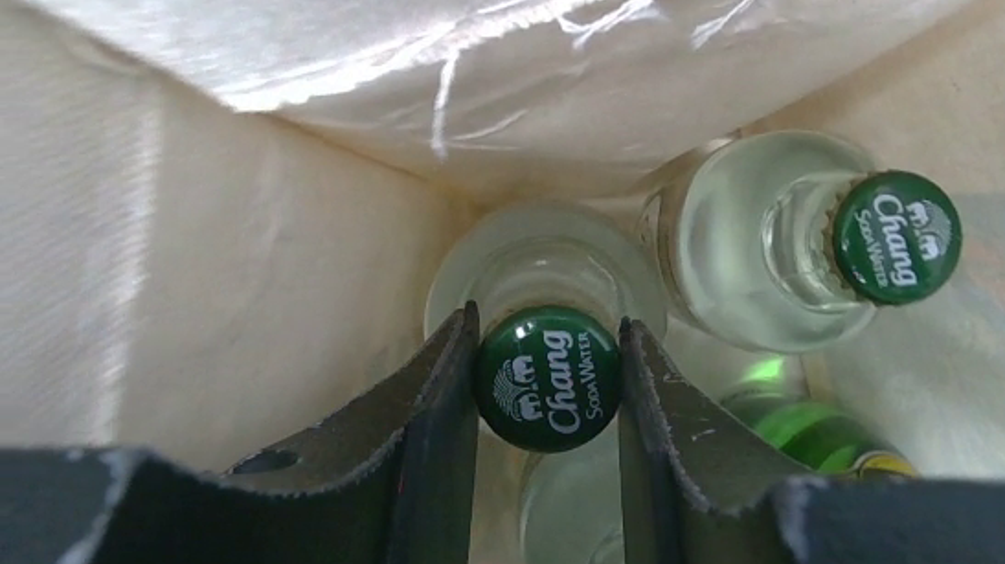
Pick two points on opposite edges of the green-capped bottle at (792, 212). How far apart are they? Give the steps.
True size ≈ 5.6 cm
Endpoints: (755, 137), (852, 330)
Size in pixels = sqrt((852 - 755)^2 + (330 - 137)^2) = 216 px
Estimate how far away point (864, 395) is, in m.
0.27
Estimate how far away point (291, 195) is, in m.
0.10
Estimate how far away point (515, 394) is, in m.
0.10
